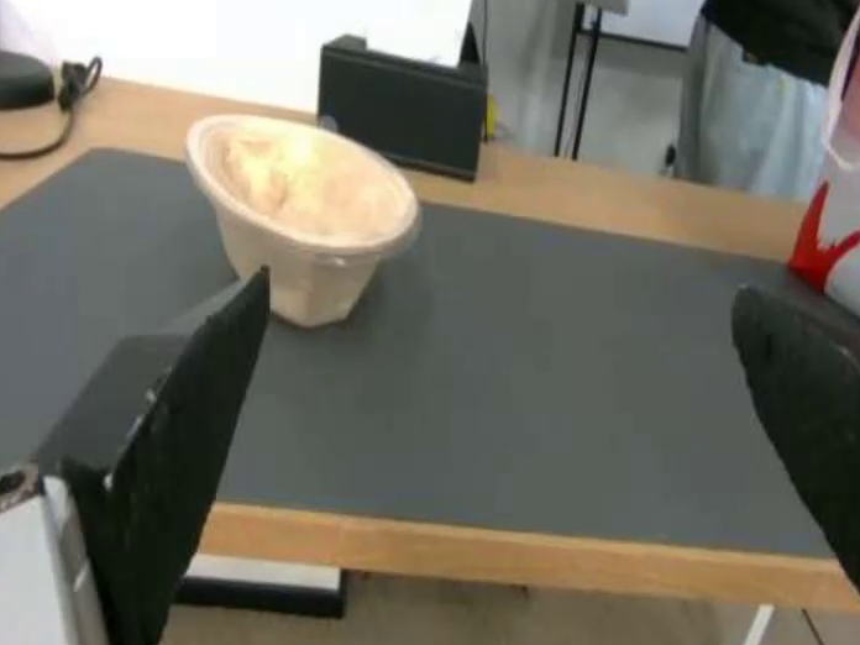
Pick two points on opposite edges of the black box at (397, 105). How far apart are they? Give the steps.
True size ≈ 19.6 cm
Edges: (319, 87), (482, 125)
Size in the image = sqrt((482 - 319)^2 + (125 - 87)^2) = 167 px
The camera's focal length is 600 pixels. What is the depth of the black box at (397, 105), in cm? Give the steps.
Depth = focal length * true size / size in the image = 600 * 19.6 / 167 = 70.4 cm
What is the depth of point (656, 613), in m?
1.39
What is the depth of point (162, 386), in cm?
8.9
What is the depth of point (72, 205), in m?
0.47
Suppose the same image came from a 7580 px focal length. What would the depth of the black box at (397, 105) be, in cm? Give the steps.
Depth = focal length * true size / size in the image = 7580 * 19.6 / 167 = 889.6 cm
